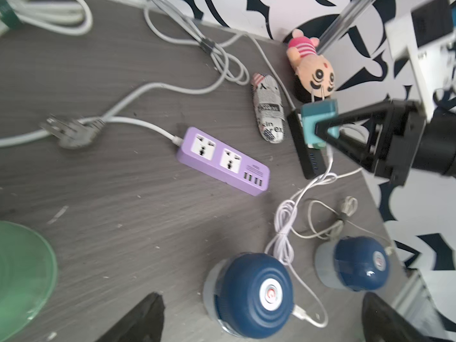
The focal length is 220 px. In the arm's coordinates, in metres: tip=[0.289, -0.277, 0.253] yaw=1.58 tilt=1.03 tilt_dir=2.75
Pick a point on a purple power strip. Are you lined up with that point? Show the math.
Purple power strip: at (203, 153)
Where the gripper would land if lowered straight down: (156, 298)
Error right in the image ≈ 0.027 m
Error up in the image ≈ 0.193 m
Image right, in the arm's axes = (cos(yaw), sin(yaw)) = (cos(1.58), sin(1.58)) = (-0.009, 1.000)
Image up, in the arm's axes = (-sin(yaw), cos(yaw)) = (-1.000, -0.009)
Move = error right · image right + error up · image up = 0.027 · (-0.009, 1.000) + 0.193 · (-1.000, -0.009) = (-0.193, 0.025) m
New position = tip + move = (0.289, -0.277) + (-0.193, 0.025) = (0.096, -0.252) m
Distance to move = √((-0.193)² + 0.025²) = 0.195 m
Lined up (within 0.02 m)? 0.195 ≥ 0.02, so no
